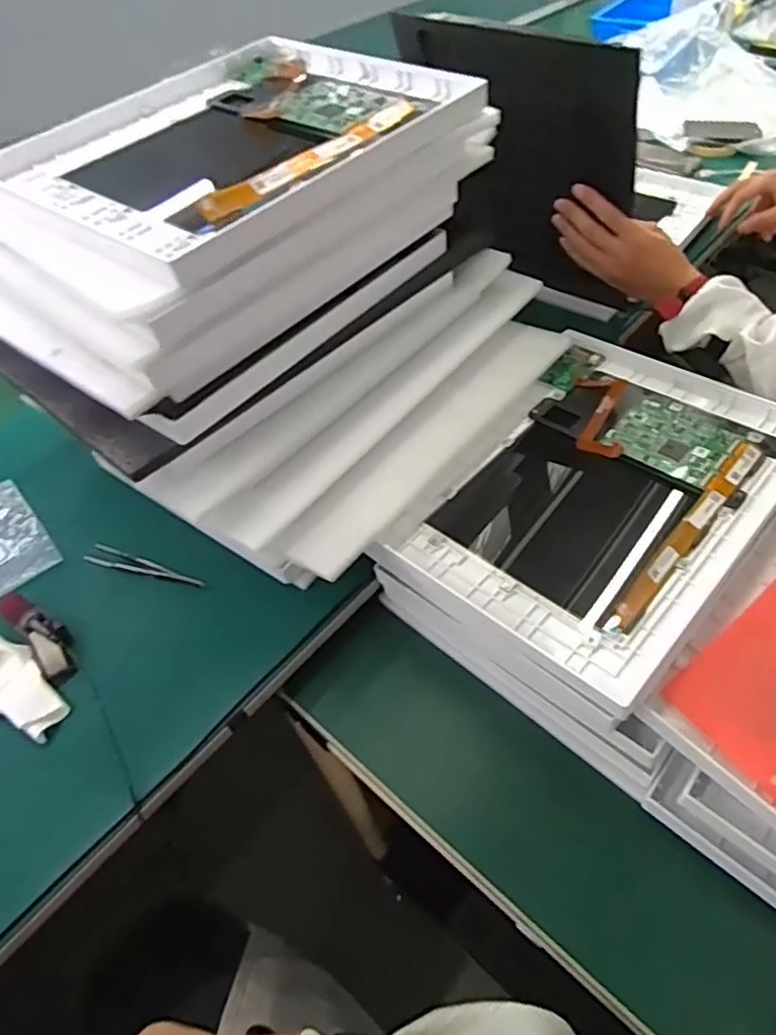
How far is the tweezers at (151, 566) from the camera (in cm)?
54.8
